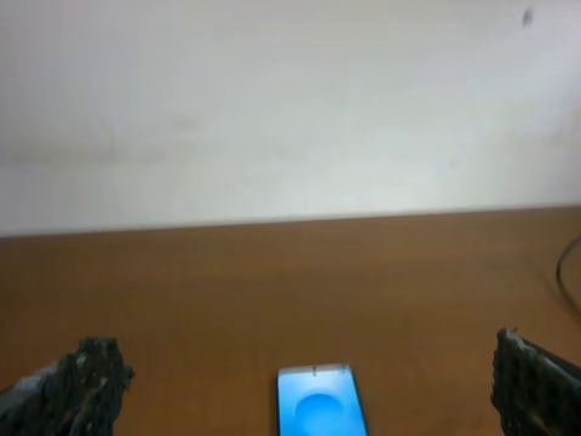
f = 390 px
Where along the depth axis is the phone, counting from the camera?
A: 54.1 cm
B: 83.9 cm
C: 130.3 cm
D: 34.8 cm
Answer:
D
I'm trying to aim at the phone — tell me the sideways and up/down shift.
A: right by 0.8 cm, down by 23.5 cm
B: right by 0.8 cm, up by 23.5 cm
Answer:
A
